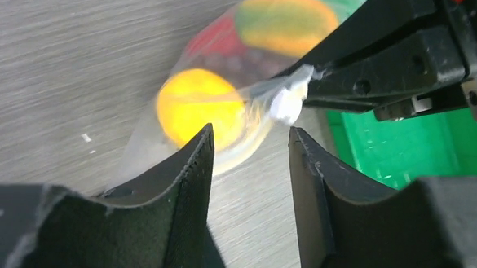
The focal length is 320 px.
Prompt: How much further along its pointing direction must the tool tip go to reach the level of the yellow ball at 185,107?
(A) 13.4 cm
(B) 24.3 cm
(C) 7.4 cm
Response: (C) 7.4 cm

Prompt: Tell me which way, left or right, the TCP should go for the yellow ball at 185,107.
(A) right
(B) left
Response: (B) left

